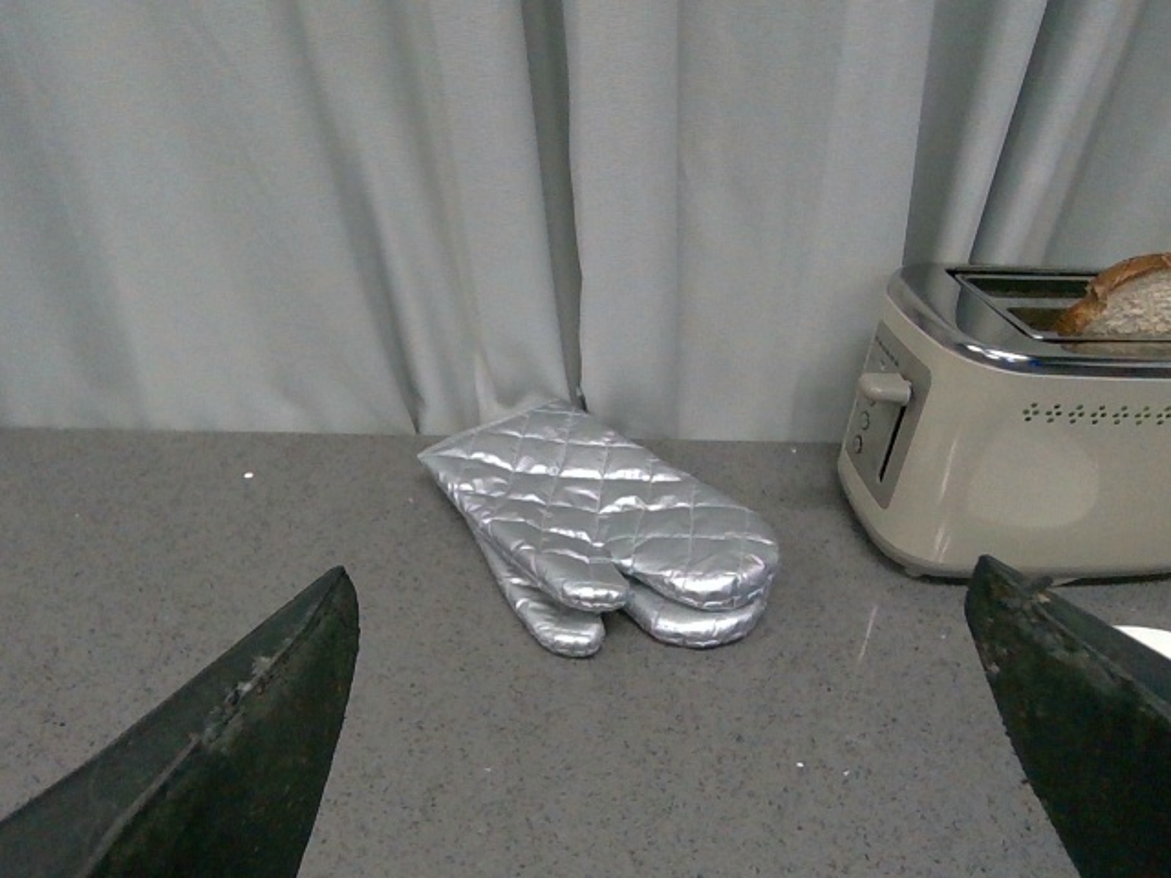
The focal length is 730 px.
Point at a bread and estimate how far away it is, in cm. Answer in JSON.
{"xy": [1128, 297], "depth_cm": 44.1}
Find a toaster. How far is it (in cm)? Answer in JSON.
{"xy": [1010, 439], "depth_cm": 44.4}
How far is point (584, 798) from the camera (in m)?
0.375
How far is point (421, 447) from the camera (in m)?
0.664
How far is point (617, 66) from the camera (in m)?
0.495
